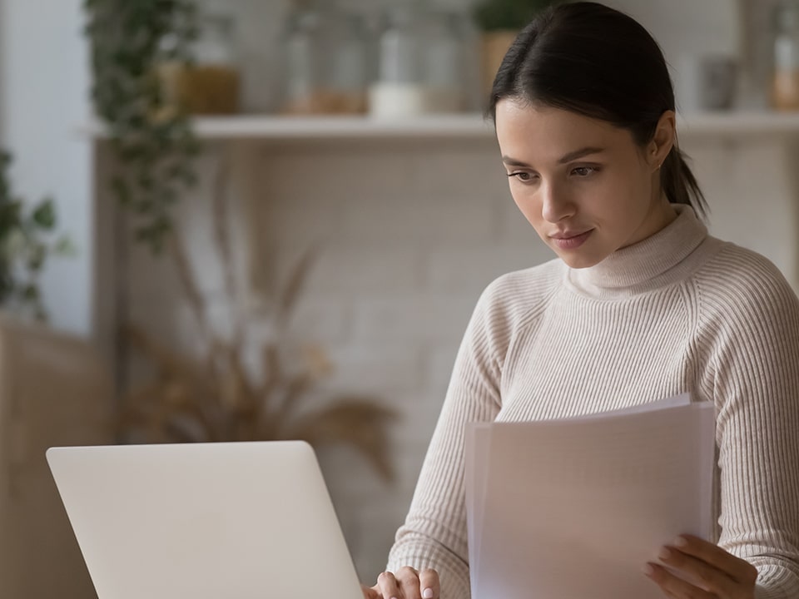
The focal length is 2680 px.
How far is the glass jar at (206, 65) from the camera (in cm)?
441.3
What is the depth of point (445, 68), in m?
4.381
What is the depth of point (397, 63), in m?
4.365
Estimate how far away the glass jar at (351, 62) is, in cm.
442.5
